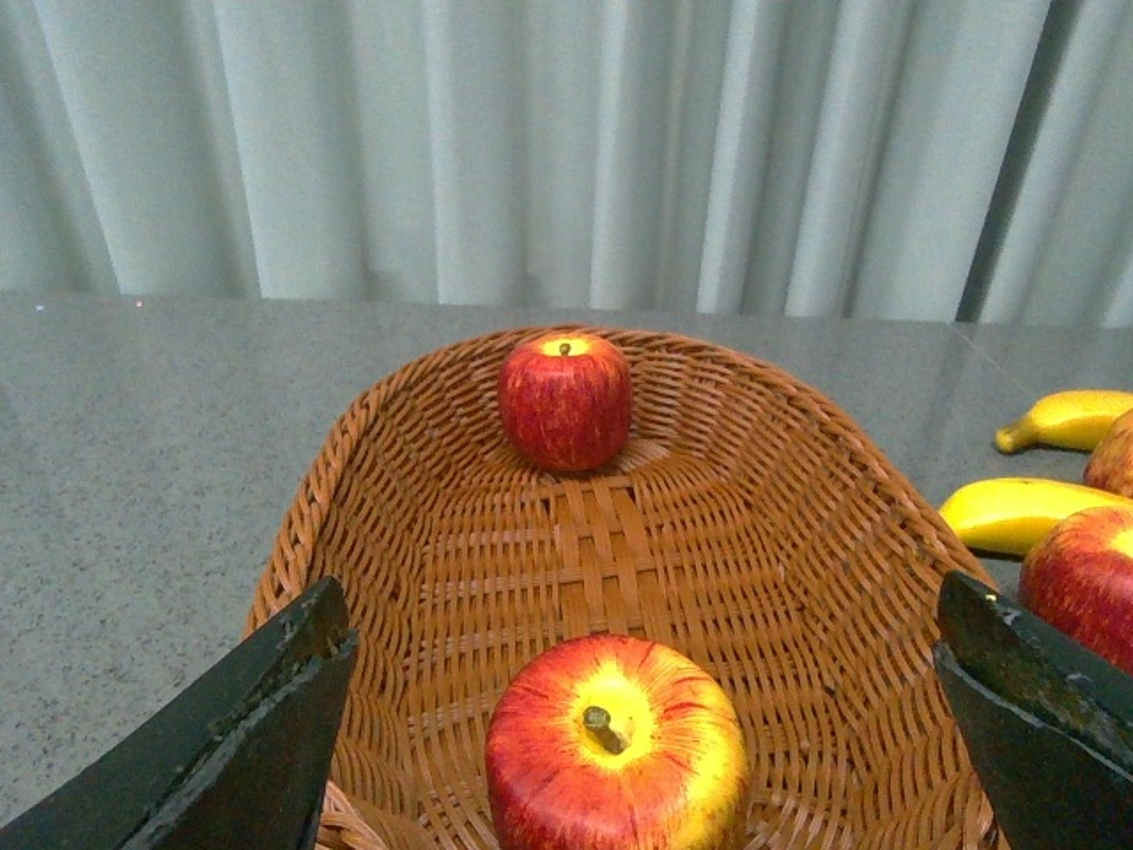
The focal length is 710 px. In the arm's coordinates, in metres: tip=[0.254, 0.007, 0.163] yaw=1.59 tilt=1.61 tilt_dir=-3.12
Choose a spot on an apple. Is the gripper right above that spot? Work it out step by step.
Apple: at (615, 753)
Going straight down, the gripper lands: below the image
Offset right in the image ≈ 0.007 m
Offset up in the image ≈ 0.038 m
Image right, in the arm's axes = (cos(yaw), sin(yaw)) = (cos(1.59), sin(1.59)) = (-0.019, 1.000)
Image up, in the arm's axes = (-sin(yaw), cos(yaw)) = (-1.000, -0.019)
Move = offset right × image right + offset up × image up = 0.007 × (-0.019, 1.000) + 0.038 × (-1.000, -0.019) = (-0.038, 0.006) m
New position = tip + move = (0.254, 0.007) + (-0.038, 0.006) = (0.216, 0.013) m
Distance to move = √((-0.038)² + 0.006²) = 0.038 m
Lined up (within 0.02 m)? 0.038 ≥ 0.02, so no
